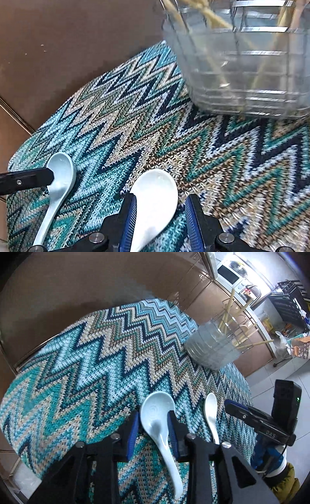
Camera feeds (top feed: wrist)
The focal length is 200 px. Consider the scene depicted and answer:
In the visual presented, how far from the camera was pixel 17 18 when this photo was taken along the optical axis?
0.25m

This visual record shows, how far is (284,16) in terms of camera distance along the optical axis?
10.0 cm

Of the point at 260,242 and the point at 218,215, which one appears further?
the point at 218,215

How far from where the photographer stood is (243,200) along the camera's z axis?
135 mm

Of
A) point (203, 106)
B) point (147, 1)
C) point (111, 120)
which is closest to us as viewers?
point (203, 106)

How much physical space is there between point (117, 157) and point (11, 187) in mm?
117

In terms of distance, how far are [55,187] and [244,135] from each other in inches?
8.16

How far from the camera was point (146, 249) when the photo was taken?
13.5 cm

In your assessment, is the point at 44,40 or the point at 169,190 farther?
the point at 44,40

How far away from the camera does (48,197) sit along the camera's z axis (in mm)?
211

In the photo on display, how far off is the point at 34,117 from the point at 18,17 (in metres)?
0.21

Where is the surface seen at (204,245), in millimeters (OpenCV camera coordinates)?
(20, 48, 70)

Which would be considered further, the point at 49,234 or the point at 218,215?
the point at 49,234

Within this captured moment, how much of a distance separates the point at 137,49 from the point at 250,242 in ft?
1.20

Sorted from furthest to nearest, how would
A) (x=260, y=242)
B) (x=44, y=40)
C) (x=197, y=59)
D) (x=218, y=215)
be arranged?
(x=44, y=40)
(x=197, y=59)
(x=218, y=215)
(x=260, y=242)

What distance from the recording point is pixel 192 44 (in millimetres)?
146

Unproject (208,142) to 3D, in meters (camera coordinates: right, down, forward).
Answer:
(0.049, 0.015, 0.182)

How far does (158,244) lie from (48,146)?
0.761ft

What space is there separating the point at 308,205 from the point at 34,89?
0.44 meters

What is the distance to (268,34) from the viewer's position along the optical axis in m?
0.11

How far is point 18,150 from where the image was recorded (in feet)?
1.04

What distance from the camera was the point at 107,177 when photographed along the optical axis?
199mm

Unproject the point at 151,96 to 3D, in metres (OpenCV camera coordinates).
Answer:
(-0.004, -0.039, 0.261)
